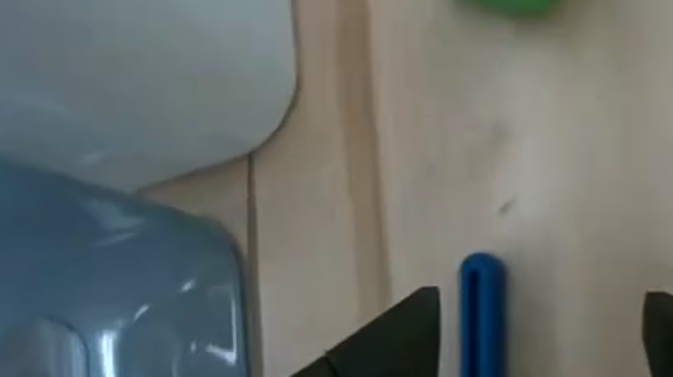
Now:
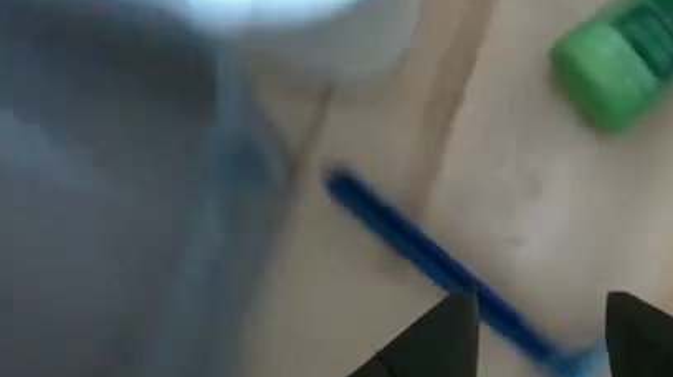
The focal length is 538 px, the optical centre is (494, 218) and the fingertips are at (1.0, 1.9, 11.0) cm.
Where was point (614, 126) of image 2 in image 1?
[541, 6]
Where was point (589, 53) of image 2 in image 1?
out of view
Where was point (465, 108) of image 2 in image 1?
[380, 91]
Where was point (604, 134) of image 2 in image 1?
[537, 20]
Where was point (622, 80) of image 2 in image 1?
out of view
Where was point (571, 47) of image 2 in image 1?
out of view
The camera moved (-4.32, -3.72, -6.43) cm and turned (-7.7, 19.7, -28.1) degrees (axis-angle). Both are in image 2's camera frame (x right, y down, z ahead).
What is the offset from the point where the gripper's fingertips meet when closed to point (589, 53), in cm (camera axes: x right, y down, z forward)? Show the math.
Same point in image 1: out of view, so can't triangulate
Depth ≈ 17.2 cm
Right of the camera = (x − centre x) × depth ÷ focal length = (589 − 494) × 17.2 ÷ 538 = 3.0 cm
Down from the camera = (y − centre y) × depth ÷ focal length = (53 − 218) × 17.2 ÷ 538 = -5.3 cm
Offset = (right, down, depth) − fingertips = (3.0, -5.3, 17.2) − (1.0, 1.9, 11.0) = (2.0, -7.2, 6.2) cm
Between the fingers? no
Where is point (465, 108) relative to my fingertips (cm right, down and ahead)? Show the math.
Same point in image 1: (380, 91)
Lens distortion: small
Corrected for the turn = (380, 91) rotated by (7.7, -19.7, 28.1) degrees = (271, -104)
Shift in y = -104 − 108 = -212 px
Pixels from centre = -104 − 218 = -322 px
Depth = (focal length × move down − pixels from centre × move ahead) ÷ shift = (538 × (-3.72) − (-322) × (-6.43)) ÷ (-212) = (-2001.36 − 2070.46) ÷ (-212) = -4071.82 ÷ (-212) = 19.2 cm
Right of the camera = (x − centre x) × depth ÷ focal length = (465 − 494) × 19.2 ÷ 538 = -1.0 cm
Down from the camera = (y − centre y) × depth ÷ focal length = (108 − 218) × 19.2 ÷ 538 = -3.9 cm
Offset = (right, down, depth) − fingertips = (-1.0, -3.9, 19.2) − (1.0, 1.9, 11.0) = (-2.0, -5.8, 8.2) cm
Between the fingers? no
